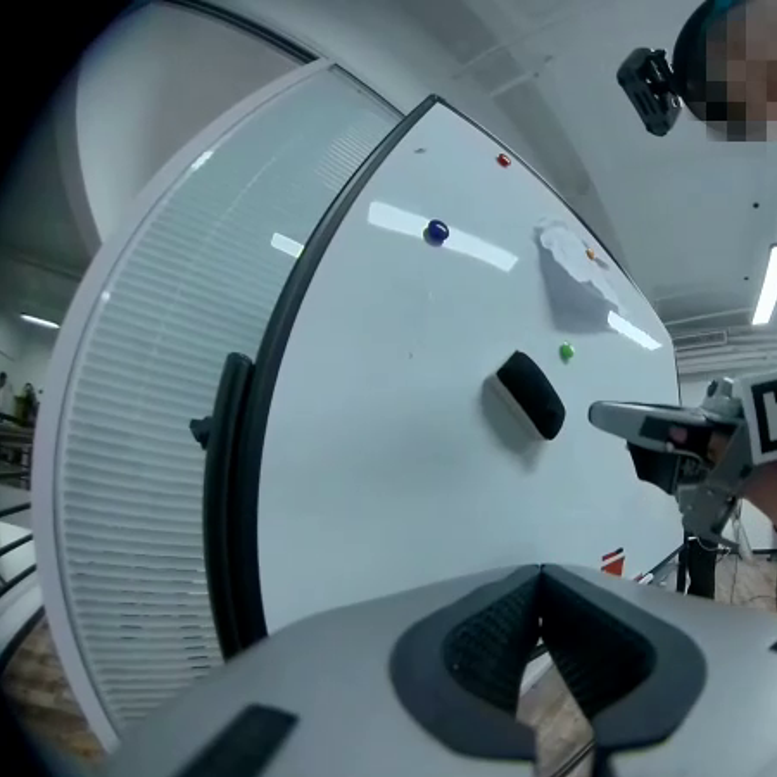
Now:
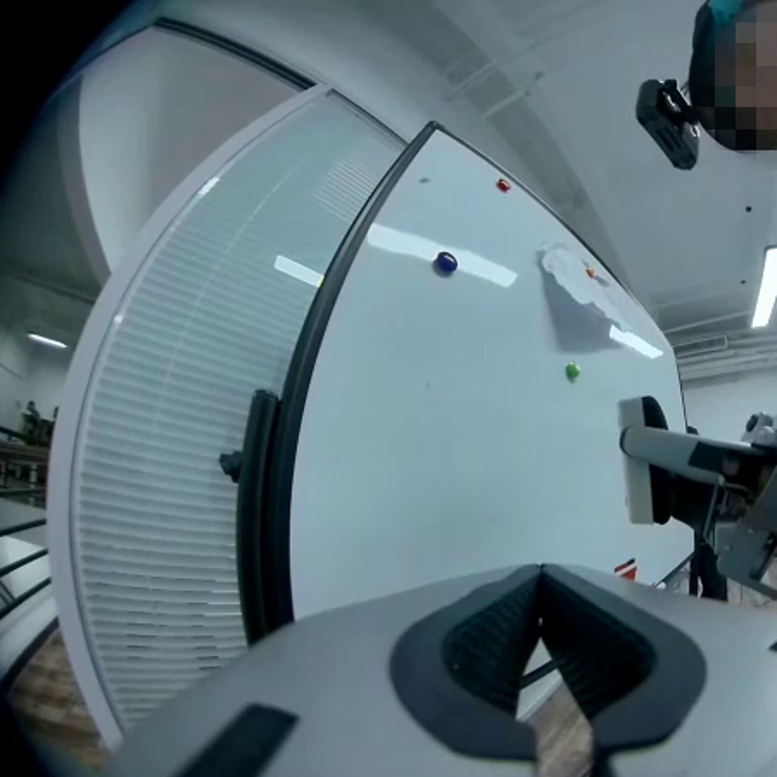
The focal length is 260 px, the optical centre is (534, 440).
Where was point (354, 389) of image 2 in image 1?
[332, 355]
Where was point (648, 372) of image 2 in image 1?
[646, 361]
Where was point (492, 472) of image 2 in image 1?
[477, 450]
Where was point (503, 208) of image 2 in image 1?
[501, 182]
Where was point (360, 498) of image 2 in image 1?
[331, 470]
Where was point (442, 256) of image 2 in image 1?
[434, 224]
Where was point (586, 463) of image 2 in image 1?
[577, 448]
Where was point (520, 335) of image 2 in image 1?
[513, 311]
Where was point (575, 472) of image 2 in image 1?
[566, 456]
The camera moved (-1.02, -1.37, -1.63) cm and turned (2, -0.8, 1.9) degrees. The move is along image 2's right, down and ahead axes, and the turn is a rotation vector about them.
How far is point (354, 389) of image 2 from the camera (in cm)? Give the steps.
Same point in image 1: (332, 355)
Lens distortion: too large to triangulate
Depth ≈ 20.0 cm
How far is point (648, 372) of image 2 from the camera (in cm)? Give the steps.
Same point in image 1: (646, 361)
Lens distortion: small
Without the rotation = (646, 361) rotated by (-2, 0.8, -1.9) degrees = (647, 367)
Shift in y = 367 − 372 = -5 px, too small to triangulate
Depth ≈ 75.0 cm
